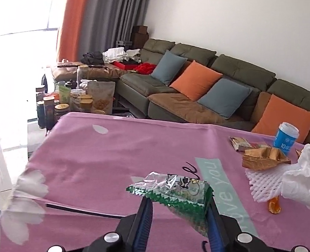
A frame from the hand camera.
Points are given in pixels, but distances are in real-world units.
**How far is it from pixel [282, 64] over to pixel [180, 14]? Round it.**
about 1.9 m

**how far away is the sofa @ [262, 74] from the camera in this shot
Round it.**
about 1.6 m

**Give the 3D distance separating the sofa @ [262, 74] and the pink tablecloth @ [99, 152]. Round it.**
about 1.8 m

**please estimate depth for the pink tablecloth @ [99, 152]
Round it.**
about 0.3 m

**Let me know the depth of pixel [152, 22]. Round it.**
about 3.4 m

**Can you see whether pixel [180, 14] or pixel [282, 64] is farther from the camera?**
pixel [180, 14]

